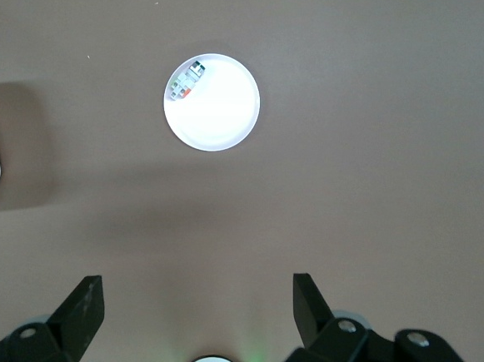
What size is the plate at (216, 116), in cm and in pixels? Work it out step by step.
Actual span ~ 18.6 cm
Edge pixels: (211, 53), (211, 151)
Apparent span = 151 - 53 = 98 px
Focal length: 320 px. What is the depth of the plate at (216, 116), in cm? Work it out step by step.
Depth = focal length * actual span / apparent span = 320 * 18.6 / 98 = 60.7 cm
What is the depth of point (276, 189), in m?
0.660
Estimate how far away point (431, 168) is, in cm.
64.8
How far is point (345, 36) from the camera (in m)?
0.611
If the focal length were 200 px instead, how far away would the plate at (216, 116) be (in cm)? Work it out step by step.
Depth = focal length * actual span / apparent span = 200 * 18.6 / 98 = 38.0 cm
